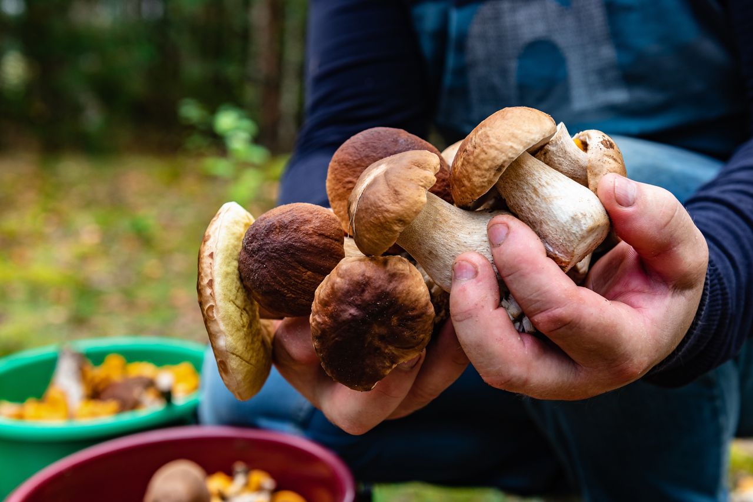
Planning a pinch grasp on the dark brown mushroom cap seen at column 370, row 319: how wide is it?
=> Approx. 49 mm
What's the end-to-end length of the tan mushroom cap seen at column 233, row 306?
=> Approx. 73 mm
